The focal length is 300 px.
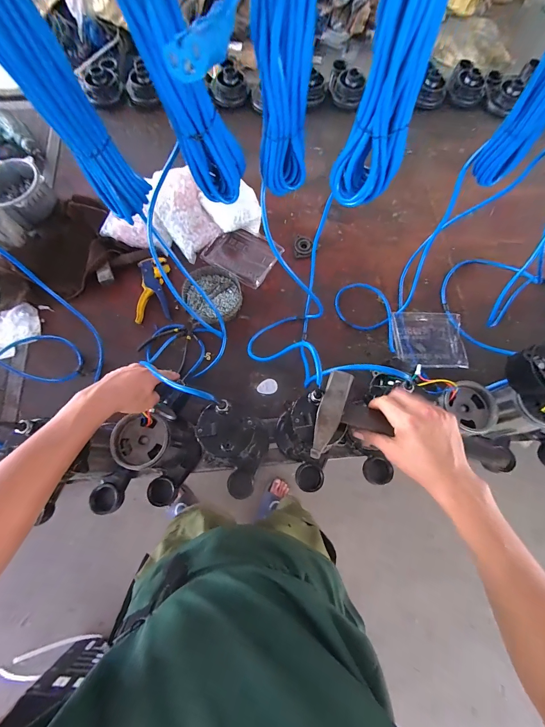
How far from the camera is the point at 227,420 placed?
1.469ft

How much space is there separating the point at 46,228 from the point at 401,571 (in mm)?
1647

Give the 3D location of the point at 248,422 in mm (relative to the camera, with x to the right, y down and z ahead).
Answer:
(-35, 87, 446)

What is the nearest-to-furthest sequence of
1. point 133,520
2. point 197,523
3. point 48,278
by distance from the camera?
point 197,523 → point 48,278 → point 133,520

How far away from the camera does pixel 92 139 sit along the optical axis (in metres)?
0.33

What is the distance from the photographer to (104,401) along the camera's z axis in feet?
1.29

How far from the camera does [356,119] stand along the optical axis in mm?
338

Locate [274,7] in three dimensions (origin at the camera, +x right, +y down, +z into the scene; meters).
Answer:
(0.002, -0.304, 0.257)

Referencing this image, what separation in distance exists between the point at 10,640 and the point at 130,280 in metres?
1.55

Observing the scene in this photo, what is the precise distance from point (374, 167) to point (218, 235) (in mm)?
510

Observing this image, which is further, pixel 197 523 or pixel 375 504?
pixel 375 504

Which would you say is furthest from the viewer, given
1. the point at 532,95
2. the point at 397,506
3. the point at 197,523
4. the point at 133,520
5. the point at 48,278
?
the point at 133,520

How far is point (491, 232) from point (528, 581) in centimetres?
80.8

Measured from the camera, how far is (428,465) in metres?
0.35

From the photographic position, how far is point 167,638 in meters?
0.33

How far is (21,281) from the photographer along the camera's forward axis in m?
0.75

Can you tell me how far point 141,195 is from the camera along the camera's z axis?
402 mm

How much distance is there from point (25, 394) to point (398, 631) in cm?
145.5

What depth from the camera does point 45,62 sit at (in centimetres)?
26.2

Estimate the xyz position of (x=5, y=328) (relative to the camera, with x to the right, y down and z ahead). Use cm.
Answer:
(-61.2, -8.1, 69.6)

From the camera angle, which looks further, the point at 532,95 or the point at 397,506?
the point at 397,506

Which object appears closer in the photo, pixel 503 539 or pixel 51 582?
pixel 503 539

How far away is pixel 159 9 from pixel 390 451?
0.48 meters
